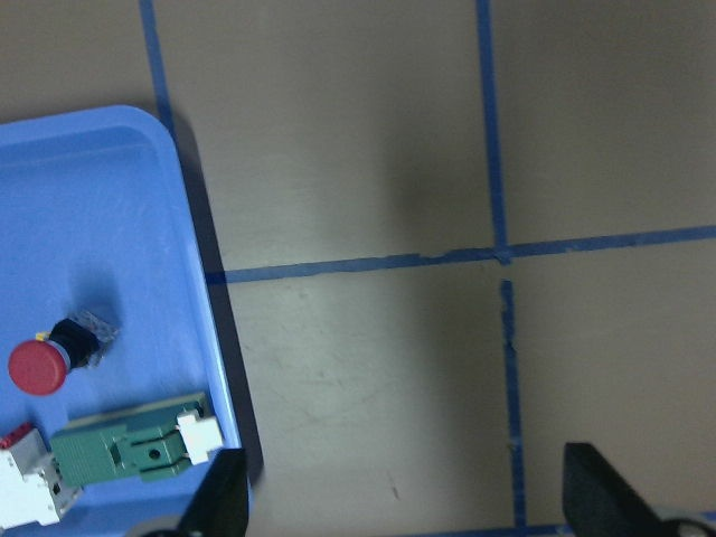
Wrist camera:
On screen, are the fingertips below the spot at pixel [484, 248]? yes
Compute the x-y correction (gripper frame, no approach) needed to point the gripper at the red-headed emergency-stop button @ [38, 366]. left 229 millimeters, down 27 millimeters
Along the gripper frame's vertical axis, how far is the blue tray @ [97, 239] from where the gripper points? up 53 millimeters
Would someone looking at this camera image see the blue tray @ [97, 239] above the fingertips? yes
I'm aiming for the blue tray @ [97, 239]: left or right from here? left
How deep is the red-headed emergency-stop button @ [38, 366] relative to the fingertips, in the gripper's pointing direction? 182 millimeters
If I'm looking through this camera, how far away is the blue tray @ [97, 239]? 403 millimeters
